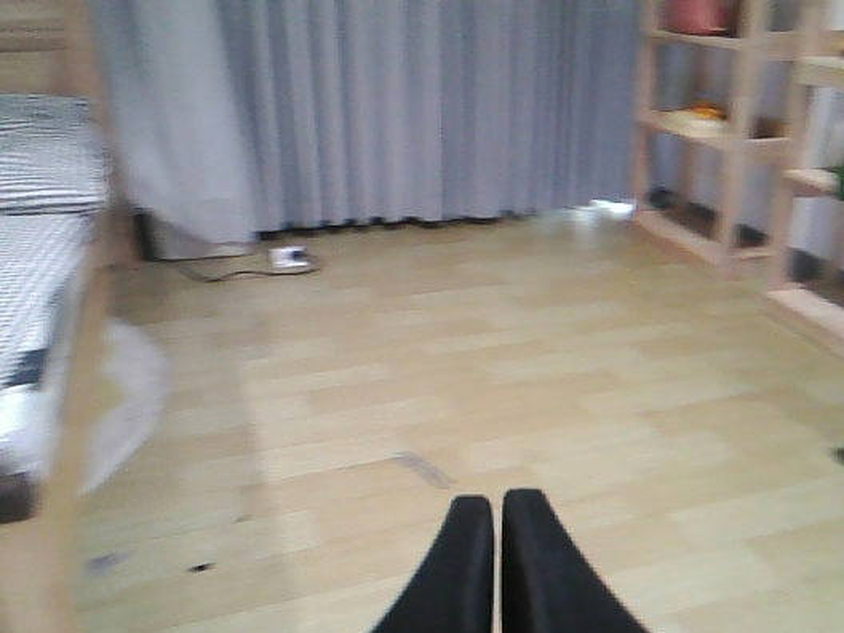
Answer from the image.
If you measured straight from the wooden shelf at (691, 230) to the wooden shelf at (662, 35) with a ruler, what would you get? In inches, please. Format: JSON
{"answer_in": 29.3}

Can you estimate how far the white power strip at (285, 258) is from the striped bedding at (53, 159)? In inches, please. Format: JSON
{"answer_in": 42.5}

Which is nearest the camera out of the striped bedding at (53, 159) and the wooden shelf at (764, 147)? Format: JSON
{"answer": "striped bedding"}

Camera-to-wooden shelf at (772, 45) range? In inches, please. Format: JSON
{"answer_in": 99.1}

